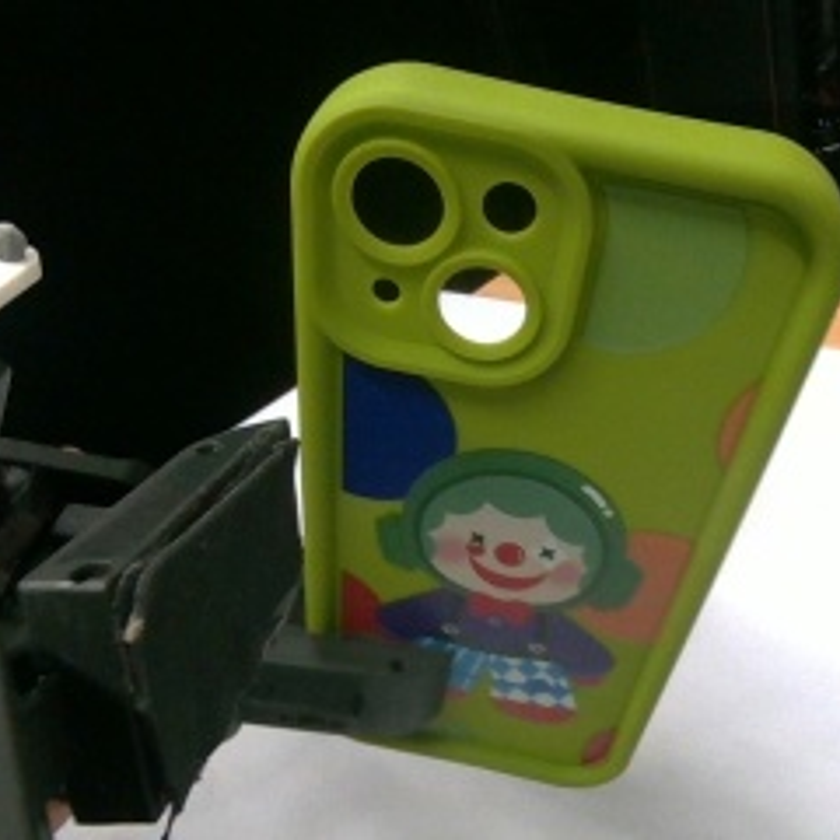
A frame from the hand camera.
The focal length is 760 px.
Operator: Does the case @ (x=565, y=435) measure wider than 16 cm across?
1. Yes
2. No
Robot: 2
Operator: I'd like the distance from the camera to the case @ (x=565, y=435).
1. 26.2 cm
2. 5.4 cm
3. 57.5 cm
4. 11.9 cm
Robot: 4
